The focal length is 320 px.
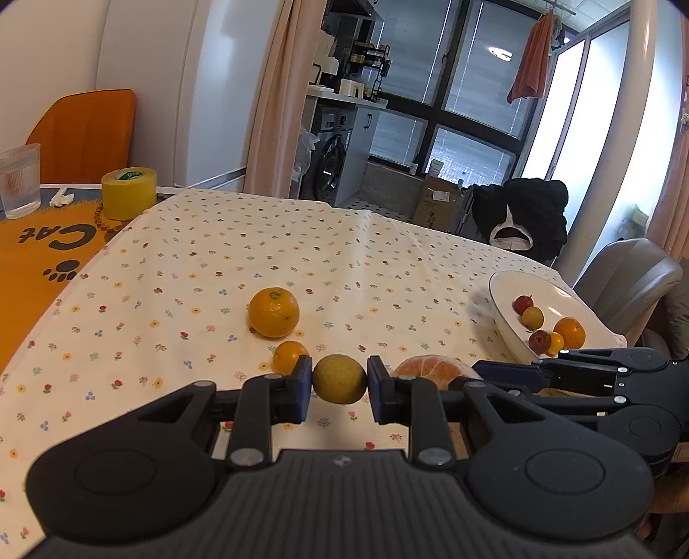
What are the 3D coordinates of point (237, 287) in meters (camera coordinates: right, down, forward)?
(-0.094, 0.000, 0.280)

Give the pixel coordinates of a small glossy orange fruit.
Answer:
(289,355)

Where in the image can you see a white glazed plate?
(501, 301)

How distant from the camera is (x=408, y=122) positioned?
2520mm

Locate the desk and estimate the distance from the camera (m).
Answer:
(258, 240), 0.361 m

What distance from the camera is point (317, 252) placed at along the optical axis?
1.203 ft

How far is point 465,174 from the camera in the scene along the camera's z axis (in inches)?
101.53

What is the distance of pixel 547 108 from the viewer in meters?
1.775

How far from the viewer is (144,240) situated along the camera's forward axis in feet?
0.928

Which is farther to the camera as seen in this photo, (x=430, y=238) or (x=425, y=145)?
(x=425, y=145)

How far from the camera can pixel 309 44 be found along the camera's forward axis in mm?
948

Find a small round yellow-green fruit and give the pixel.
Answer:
[338,379]

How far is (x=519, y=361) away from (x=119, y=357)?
0.336m

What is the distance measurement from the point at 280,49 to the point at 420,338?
1.102 m

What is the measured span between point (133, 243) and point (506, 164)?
2870 millimetres

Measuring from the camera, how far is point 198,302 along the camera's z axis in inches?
9.93

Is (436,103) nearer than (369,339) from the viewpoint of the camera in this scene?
No

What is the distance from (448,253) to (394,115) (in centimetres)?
254.7

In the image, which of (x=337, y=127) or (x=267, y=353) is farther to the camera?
(x=337, y=127)

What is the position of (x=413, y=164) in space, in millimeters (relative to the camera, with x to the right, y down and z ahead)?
(633, -1078, 2627)

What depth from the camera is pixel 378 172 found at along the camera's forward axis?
8.867 feet
